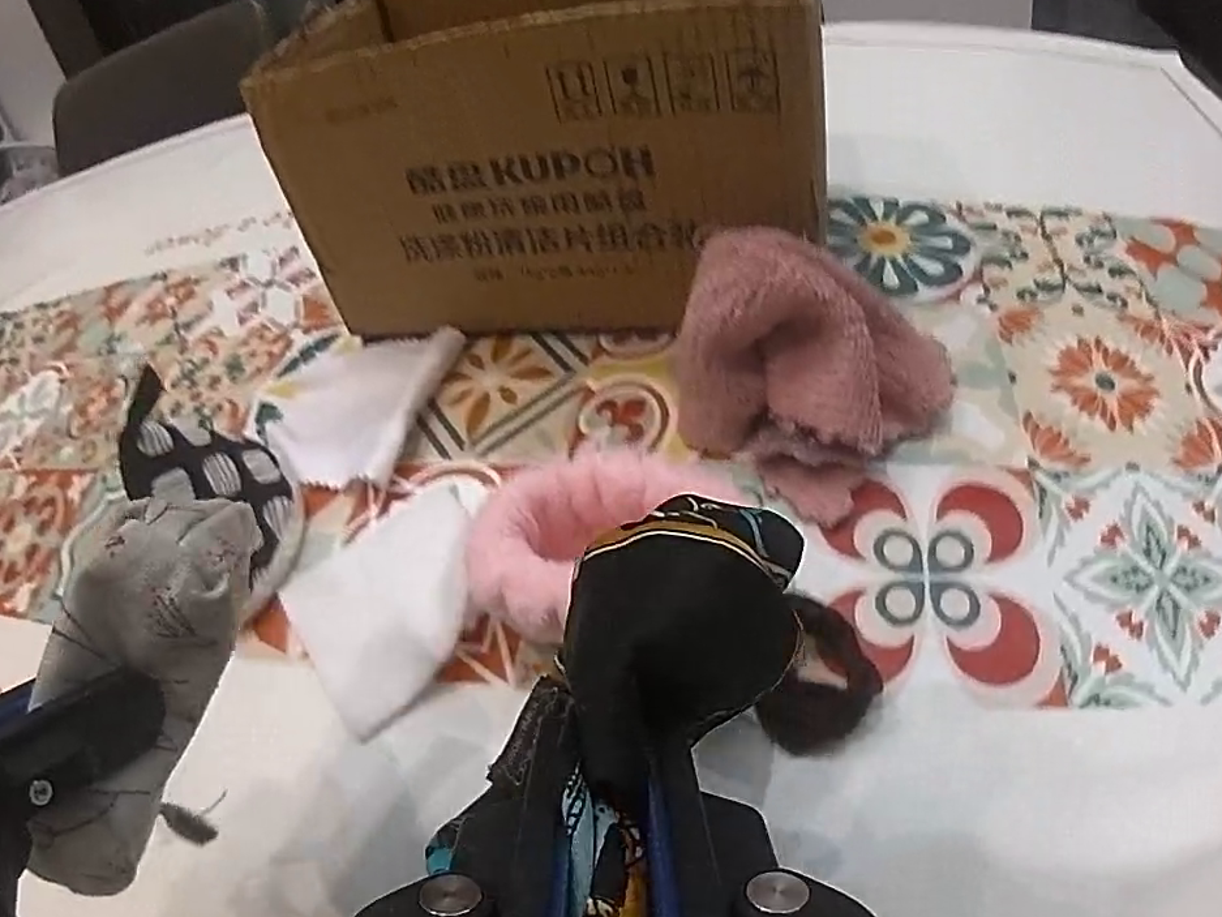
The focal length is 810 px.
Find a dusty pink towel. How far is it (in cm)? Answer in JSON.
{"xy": [801, 373], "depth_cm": 28.0}
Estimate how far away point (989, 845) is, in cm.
20.4
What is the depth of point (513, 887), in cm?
8.6
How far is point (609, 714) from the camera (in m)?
0.11
